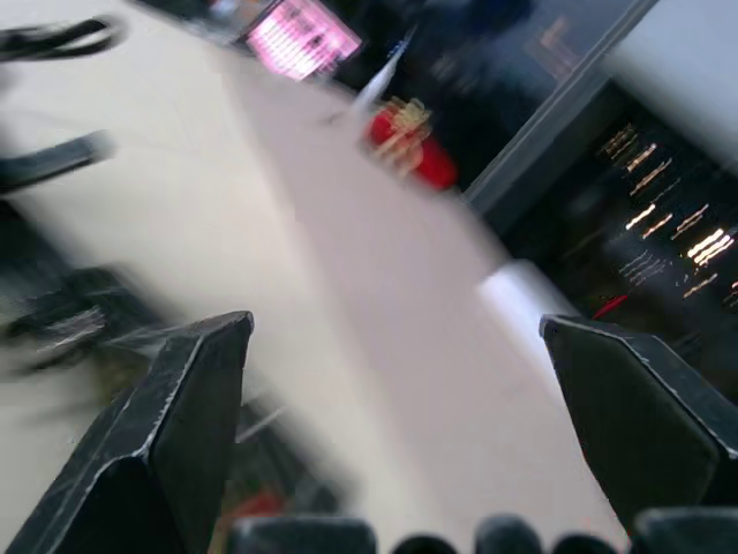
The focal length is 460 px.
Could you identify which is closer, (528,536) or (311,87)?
(528,536)

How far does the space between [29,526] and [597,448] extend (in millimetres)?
88

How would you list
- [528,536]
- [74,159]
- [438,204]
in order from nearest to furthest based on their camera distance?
[528,536] < [74,159] < [438,204]

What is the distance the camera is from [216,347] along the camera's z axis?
81mm

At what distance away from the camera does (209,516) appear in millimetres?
73

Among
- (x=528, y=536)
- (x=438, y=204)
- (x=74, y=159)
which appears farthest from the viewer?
(x=438, y=204)

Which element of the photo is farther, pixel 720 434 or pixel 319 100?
pixel 319 100

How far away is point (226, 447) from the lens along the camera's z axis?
82mm

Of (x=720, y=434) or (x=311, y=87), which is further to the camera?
(x=311, y=87)

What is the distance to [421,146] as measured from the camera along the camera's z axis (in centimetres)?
83.5

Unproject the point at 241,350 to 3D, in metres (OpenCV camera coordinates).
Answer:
(-0.026, 0.016, 0.098)

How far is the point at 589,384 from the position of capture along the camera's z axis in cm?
8.6

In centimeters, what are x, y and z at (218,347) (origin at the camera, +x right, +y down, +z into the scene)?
(-2.6, 1.3, 8.2)

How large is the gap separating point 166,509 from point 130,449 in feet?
0.04

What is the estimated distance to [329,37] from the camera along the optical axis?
1009 mm

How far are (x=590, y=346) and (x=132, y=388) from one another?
8.0 centimetres

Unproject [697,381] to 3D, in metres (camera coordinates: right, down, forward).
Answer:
(0.050, 0.016, 0.068)

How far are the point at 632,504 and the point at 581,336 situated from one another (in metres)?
0.03

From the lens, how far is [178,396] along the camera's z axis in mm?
66

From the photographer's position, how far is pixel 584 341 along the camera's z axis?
8.8 centimetres

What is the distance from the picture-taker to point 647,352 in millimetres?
74
